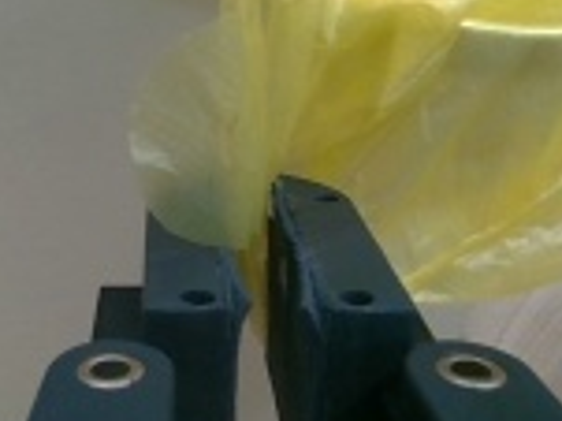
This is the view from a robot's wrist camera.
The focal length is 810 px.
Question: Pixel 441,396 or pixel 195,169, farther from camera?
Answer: Pixel 195,169.

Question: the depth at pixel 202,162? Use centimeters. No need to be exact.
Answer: About 9 centimetres.

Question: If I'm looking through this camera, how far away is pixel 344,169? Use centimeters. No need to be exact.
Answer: About 10 centimetres.

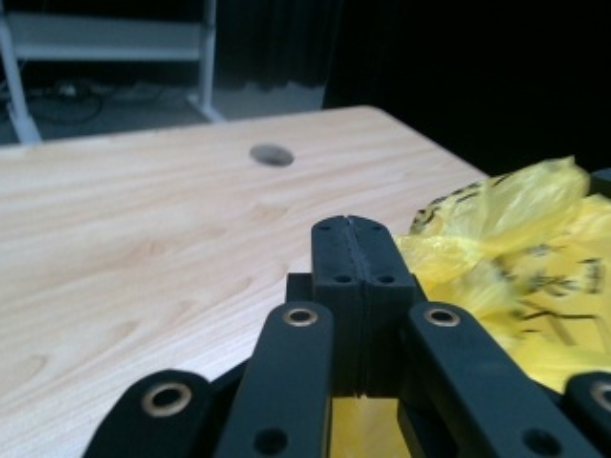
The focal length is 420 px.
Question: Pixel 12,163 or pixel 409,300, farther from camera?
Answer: Pixel 12,163.

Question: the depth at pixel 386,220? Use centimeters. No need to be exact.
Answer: About 41 centimetres.

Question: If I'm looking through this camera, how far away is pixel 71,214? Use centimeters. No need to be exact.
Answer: About 32 centimetres.

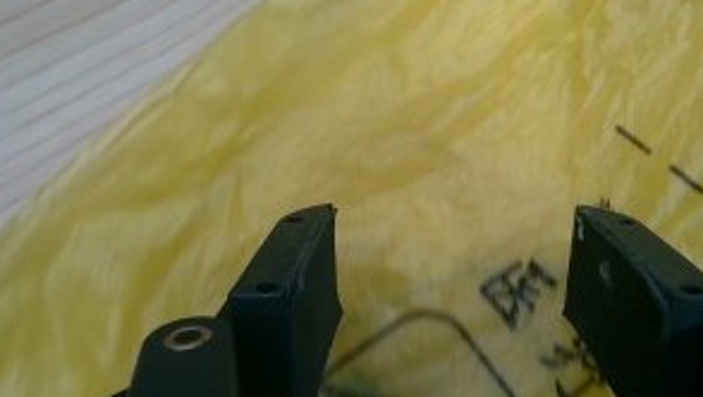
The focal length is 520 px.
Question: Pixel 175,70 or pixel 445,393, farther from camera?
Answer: Pixel 175,70.

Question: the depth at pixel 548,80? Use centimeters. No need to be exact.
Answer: About 11 centimetres.

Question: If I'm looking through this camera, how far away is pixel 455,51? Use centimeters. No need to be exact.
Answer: About 12 centimetres.

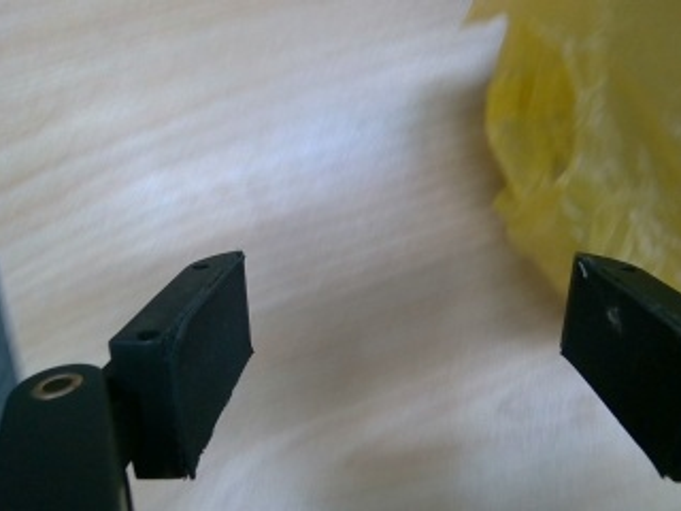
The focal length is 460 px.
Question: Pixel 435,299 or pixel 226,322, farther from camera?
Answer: Pixel 435,299.

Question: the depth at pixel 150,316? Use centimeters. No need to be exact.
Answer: About 7 centimetres.

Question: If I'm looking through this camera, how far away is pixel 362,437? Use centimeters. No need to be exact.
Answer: About 14 centimetres.

